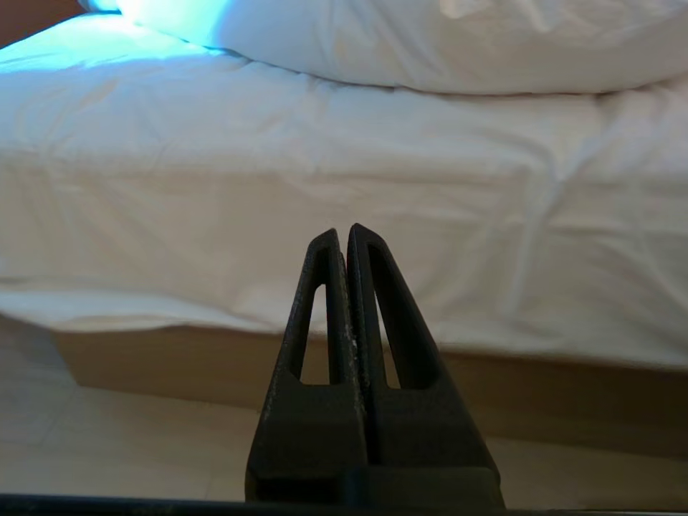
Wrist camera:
### Tell me the distance between the surface at 610,131 and the surface at 152,31.
[A] 44.8 inches
[B] 30.6 inches
B

### From the camera, how far is the surface at 383,43?
[A] 7.0 inches
[B] 11.9 inches
[C] 20.0 inches
C

### What depth does the camera see the surface at 335,142 at?
[A] 60.5 inches
[B] 19.8 inches
[C] 41.7 inches
[D] 28.8 inches
B

### Which object, the surface at 137,360 or the surface at 6,287, has more distance to the camera?
[A] the surface at 6,287
[B] the surface at 137,360
B

